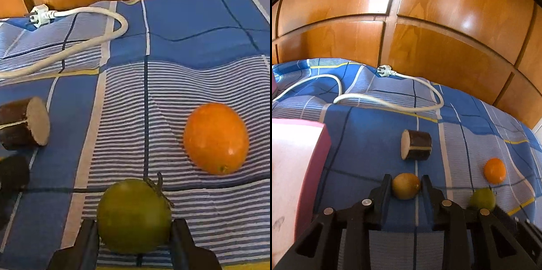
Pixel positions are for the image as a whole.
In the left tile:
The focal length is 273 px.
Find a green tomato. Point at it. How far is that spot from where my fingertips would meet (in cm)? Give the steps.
Where the fingertips would meet: at (135, 228), depth ≈ 12.9 cm
Green tomato: at (134, 221), depth ≈ 10.4 cm
Forward = object depth − fingertip depth = 10.4 − 12.9 = -2.5 cm
Right of the fingertips ≈ -0.1 cm
Down from the fingertips ≈ -1.0 cm
Distance = √(forward² + right² + down²) = √((-2.5)² + (-0.1)² + (-1.0)²) = 2.7 cm
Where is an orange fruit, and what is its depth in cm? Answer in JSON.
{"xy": [216, 138], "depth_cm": 12.7}
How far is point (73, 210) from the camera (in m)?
0.14
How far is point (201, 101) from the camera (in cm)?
17.3
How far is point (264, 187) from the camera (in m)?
0.13
